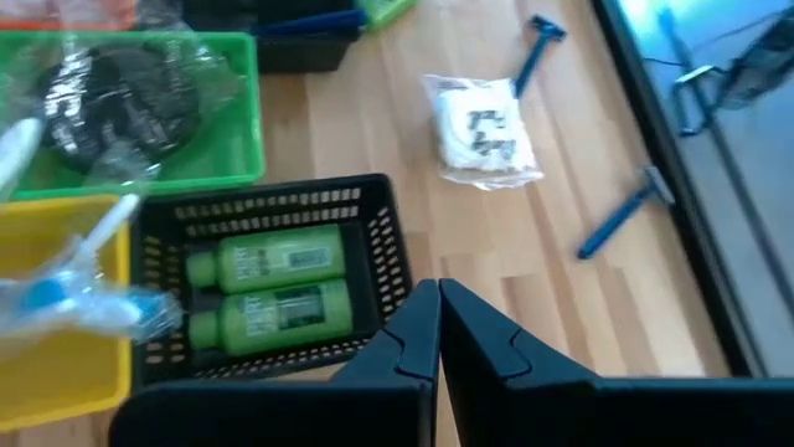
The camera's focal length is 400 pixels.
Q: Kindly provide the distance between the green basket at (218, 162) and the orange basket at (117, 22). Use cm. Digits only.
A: 10.8
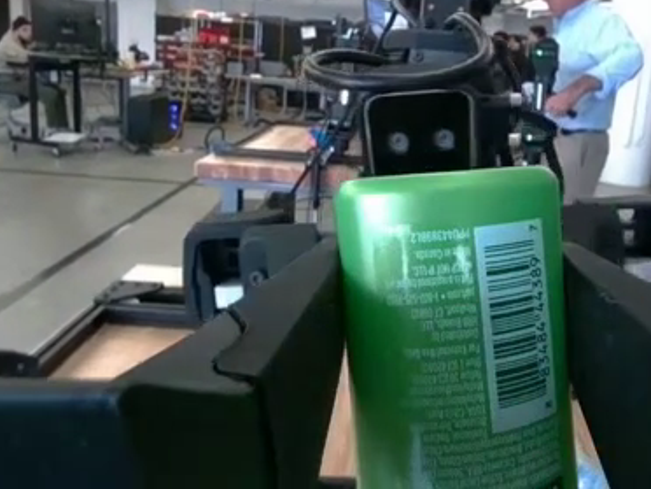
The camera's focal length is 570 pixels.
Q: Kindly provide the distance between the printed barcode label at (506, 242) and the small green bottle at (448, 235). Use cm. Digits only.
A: 0.9
